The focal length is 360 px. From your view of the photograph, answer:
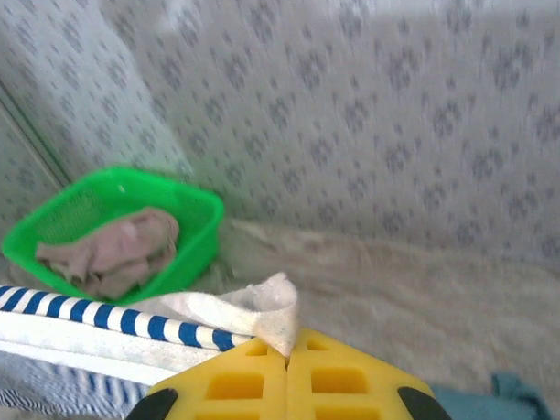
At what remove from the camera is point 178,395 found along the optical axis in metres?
0.062

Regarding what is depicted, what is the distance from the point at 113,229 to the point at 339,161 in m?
0.435

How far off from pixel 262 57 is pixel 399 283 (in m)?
0.389

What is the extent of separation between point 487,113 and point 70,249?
28.49 inches

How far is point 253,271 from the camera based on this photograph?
0.616 metres

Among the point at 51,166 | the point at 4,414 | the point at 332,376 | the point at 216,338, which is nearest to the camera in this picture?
the point at 332,376

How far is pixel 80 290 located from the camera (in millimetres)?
528

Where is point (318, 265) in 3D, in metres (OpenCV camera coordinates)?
(0.065, 0.094, 0.601)

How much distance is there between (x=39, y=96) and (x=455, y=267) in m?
0.844

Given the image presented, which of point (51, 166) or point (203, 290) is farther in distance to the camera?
point (51, 166)

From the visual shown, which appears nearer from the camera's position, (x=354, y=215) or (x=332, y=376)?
(x=332, y=376)

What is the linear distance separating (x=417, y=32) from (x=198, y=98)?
33.8 centimetres

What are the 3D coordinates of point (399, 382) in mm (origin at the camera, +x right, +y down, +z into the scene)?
(22, 31, 64)

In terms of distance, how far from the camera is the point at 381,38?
16.50 inches

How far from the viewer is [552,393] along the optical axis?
403 mm

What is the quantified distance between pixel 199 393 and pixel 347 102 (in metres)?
0.474

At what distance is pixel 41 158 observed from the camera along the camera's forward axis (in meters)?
0.824

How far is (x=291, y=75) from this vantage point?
1.617 feet

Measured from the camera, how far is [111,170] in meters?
0.762

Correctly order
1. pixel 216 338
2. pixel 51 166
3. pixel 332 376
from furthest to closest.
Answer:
pixel 51 166
pixel 216 338
pixel 332 376

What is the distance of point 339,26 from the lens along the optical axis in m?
0.428

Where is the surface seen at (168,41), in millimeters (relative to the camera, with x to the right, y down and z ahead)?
(-164, -249, 529)
